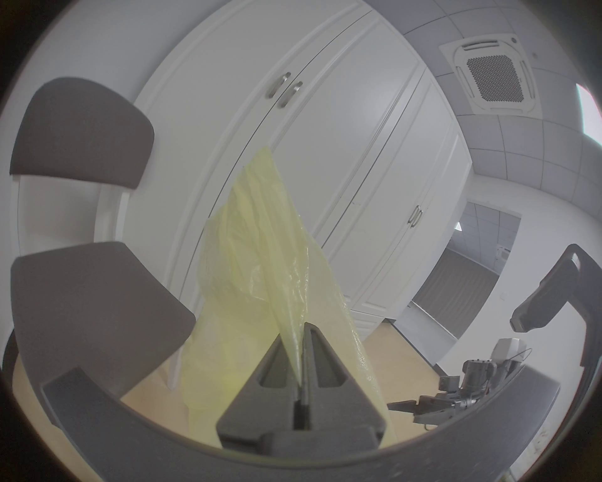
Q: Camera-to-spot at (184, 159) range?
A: It's 14.4 in away.
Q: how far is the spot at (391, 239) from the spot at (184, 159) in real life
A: Straight line: 34.4 in.
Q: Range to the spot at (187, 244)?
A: Somewhere near 17.9 in.
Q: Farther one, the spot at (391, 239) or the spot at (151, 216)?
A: I think the spot at (391, 239).
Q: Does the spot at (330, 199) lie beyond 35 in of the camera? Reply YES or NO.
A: NO
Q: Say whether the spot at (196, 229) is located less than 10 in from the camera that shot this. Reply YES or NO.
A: NO
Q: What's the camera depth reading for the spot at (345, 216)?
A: That's 23.4 in.
